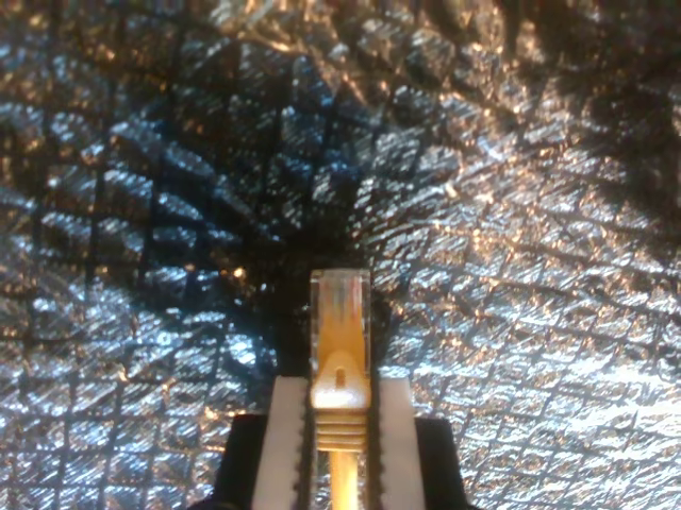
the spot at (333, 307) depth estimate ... 11.8 centimetres
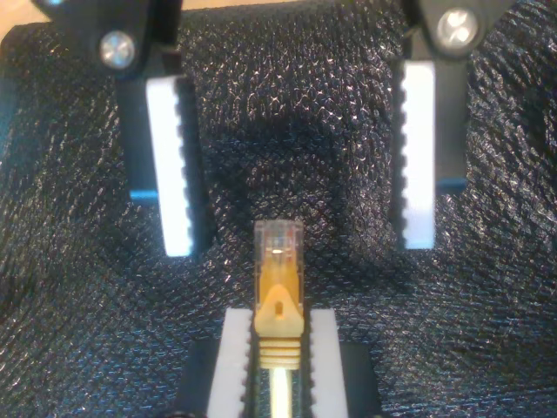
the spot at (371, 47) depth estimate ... 44.2 centimetres
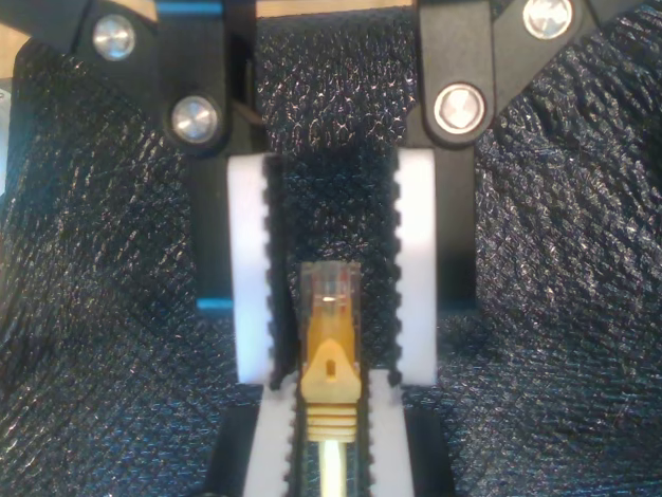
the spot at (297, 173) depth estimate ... 44.2 centimetres
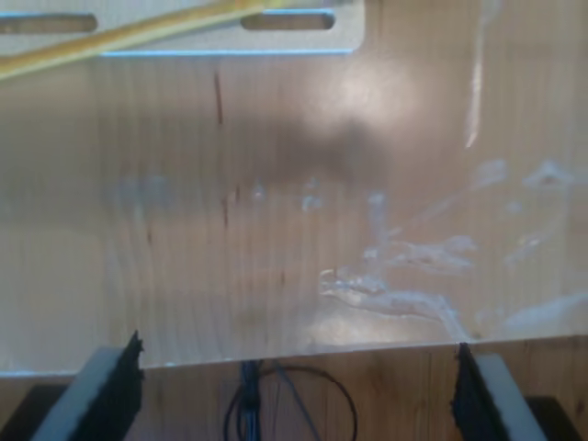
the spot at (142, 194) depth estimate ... 19.3 centimetres
